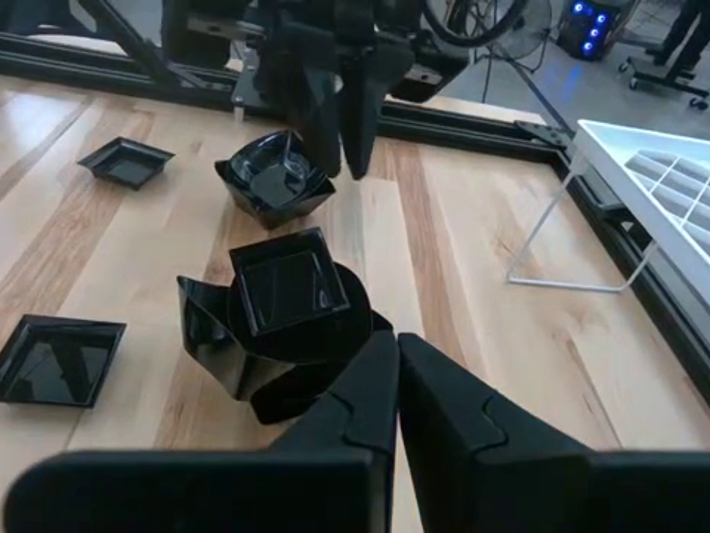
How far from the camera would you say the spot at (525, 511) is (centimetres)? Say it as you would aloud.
five centimetres
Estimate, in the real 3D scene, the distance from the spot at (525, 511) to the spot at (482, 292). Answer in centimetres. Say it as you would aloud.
forty centimetres
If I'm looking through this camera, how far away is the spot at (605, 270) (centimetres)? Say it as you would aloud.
forty-nine centimetres
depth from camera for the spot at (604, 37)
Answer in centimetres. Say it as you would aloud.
four hundred twenty-seven centimetres
